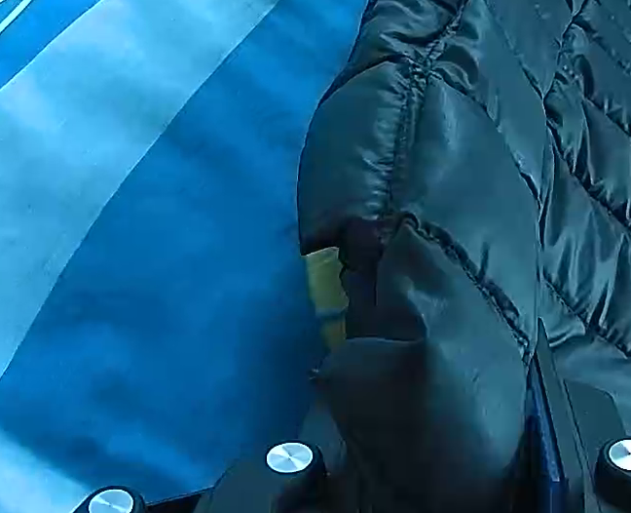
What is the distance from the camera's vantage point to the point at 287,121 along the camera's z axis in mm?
184

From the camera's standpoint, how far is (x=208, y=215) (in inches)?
6.31

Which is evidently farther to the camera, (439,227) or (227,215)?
(227,215)

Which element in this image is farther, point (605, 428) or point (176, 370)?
point (176, 370)

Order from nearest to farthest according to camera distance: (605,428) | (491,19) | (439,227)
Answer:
(605,428), (439,227), (491,19)

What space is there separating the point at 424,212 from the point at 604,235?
7.2 centimetres

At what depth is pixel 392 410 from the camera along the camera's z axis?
0.09m

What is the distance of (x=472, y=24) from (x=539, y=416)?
10.2cm

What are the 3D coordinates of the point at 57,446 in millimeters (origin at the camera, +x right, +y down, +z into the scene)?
(-60, 42, 121)

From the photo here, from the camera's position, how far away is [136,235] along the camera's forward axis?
0.15m

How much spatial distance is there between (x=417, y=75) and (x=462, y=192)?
3.5 centimetres

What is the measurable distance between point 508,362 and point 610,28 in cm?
17.1

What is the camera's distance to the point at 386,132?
0.12m

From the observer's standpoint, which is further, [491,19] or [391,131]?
[491,19]

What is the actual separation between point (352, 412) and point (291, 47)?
0.14m

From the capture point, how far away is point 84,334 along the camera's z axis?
0.13m

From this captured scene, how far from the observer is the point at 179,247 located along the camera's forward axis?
0.15 meters

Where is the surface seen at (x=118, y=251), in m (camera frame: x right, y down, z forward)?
(-0.050, 0.000, 0.146)

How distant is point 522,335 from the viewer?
0.332 feet

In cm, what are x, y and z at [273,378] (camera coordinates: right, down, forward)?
(-1.1, 3.1, 14.9)

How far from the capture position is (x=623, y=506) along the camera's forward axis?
6.8 centimetres

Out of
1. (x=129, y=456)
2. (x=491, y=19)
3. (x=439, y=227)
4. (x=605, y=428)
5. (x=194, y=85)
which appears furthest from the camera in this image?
(x=194, y=85)
